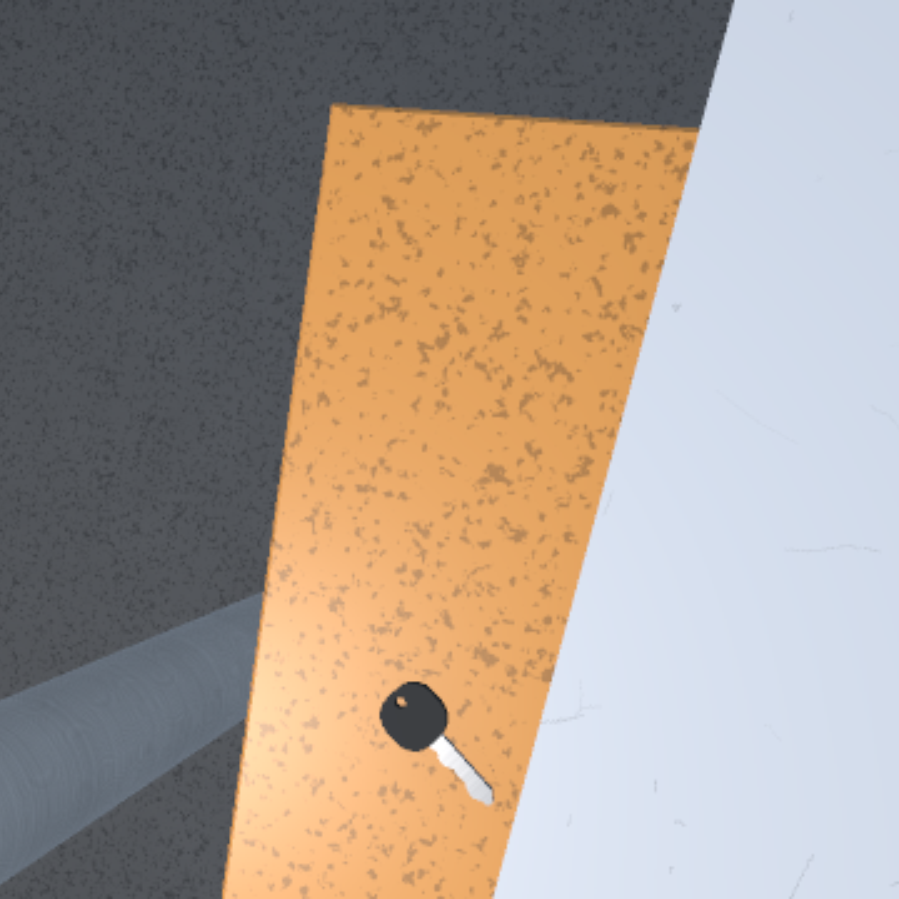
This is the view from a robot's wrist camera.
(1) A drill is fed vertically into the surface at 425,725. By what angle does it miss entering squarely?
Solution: 0°
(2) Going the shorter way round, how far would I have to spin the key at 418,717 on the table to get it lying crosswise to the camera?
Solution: 46°
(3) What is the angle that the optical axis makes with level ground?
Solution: 77°
